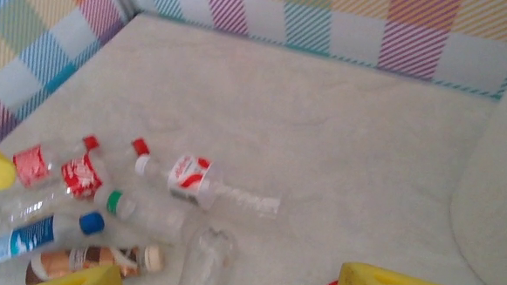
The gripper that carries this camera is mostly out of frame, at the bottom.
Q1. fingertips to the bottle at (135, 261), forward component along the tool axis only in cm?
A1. 25.5 cm

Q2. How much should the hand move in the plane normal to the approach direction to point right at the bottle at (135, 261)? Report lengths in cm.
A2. 11.3 cm to the left / 23.7 cm down

